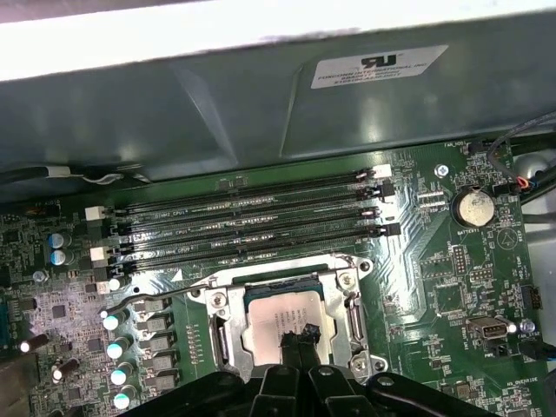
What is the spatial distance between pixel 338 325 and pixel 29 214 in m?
0.18

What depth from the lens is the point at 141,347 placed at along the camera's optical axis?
0.19m

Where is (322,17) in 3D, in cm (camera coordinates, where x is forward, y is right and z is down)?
(4.3, 0.6, -2.5)

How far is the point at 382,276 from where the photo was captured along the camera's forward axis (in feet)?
0.64

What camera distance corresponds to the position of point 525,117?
16.6cm

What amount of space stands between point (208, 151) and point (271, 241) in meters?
0.07

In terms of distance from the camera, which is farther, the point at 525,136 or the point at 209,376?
the point at 525,136

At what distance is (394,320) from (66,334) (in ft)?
0.60

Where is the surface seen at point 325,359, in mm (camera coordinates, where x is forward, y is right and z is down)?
(182, 26, 78)

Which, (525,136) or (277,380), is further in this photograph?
(525,136)

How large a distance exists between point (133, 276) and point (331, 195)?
0.386 feet

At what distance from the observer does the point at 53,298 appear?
0.614ft

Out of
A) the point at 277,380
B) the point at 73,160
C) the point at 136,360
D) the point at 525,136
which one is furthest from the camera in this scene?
the point at 525,136

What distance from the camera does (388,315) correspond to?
0.633ft

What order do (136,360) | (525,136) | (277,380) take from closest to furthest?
1. (277,380)
2. (136,360)
3. (525,136)

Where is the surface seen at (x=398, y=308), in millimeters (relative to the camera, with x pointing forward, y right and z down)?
(193, 68, 54)

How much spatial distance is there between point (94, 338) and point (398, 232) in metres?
0.18

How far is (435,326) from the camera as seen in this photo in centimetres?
19.4

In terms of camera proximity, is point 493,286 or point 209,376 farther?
point 493,286

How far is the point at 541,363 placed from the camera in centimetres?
19.5

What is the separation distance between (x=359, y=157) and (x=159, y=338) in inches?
5.75

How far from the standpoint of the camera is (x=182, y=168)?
173 mm

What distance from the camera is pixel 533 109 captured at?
149mm
